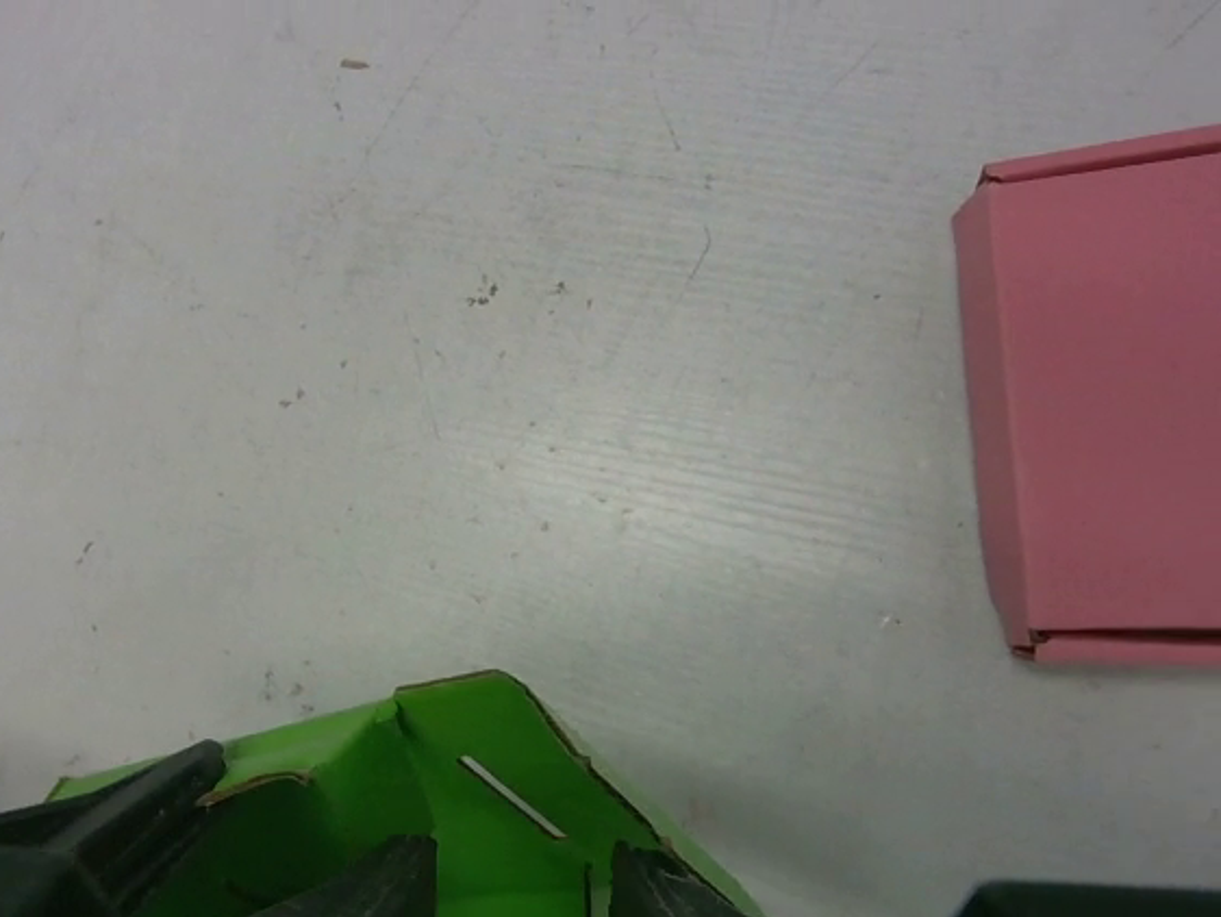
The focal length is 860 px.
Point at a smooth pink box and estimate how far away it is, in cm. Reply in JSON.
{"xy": [1087, 248], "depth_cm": 21.1}
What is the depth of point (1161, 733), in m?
0.214
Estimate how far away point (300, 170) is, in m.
0.318
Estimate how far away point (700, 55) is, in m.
0.276
